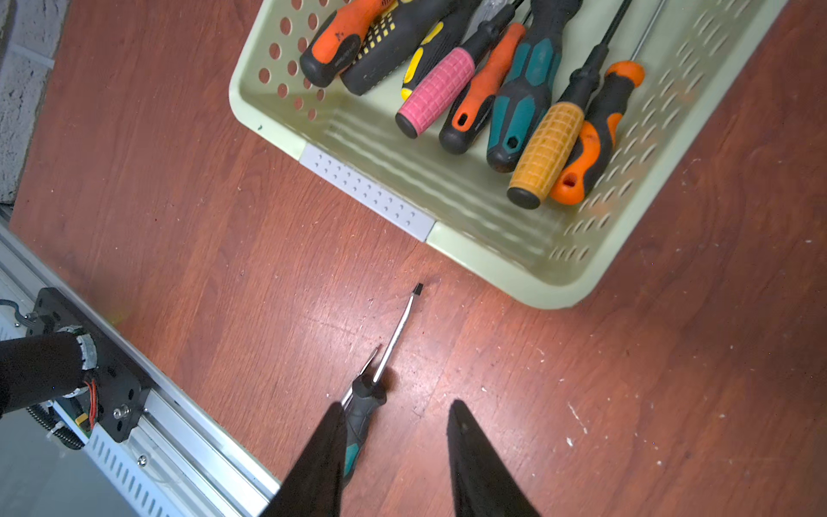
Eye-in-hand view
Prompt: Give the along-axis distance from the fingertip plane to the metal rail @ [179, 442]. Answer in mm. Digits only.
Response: 113

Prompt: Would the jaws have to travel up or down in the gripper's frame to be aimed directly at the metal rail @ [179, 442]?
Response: down

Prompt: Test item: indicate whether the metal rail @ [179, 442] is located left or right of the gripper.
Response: left

